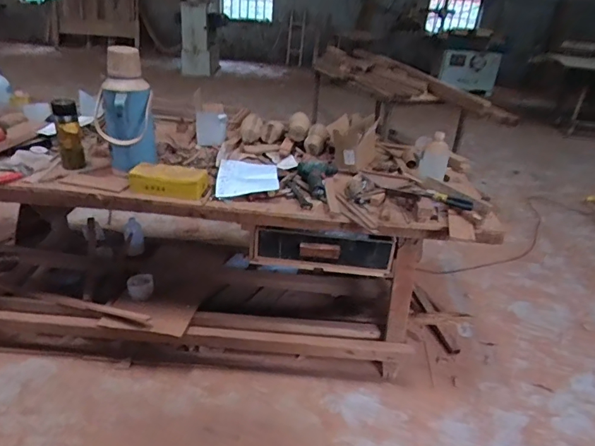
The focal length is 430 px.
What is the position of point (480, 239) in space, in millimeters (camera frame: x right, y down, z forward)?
(560, 49, 1321)

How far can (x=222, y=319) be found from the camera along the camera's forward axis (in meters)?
1.65

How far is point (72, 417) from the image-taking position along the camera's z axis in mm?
1459

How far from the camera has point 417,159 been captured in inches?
65.52

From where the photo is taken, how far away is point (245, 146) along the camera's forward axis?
67.95 inches

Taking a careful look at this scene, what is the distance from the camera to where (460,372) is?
1.68 meters

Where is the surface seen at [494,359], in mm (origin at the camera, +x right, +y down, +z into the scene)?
(793, 549, 1739)

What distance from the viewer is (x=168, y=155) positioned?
67.96 inches

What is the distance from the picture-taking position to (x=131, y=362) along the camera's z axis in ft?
5.47

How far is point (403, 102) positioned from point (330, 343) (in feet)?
5.66

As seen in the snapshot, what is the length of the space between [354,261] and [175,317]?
2.383 ft

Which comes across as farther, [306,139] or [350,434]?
[306,139]

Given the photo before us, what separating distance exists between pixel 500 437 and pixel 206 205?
125.0cm

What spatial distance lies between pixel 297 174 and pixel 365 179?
0.25 metres

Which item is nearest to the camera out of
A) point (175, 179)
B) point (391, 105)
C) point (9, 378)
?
point (175, 179)

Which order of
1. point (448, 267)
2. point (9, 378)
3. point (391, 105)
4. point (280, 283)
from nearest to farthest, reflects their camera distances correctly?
point (9, 378)
point (280, 283)
point (448, 267)
point (391, 105)

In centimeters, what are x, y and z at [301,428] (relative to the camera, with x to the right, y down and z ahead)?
(1.4, 69.3, 146.0)

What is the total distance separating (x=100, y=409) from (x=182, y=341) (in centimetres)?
34.8

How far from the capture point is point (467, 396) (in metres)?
1.59

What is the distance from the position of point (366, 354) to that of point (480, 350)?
21.90 inches

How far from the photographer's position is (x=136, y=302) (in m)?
1.74

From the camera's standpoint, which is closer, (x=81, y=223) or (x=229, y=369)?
(x=229, y=369)

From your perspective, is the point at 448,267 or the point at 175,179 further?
the point at 448,267
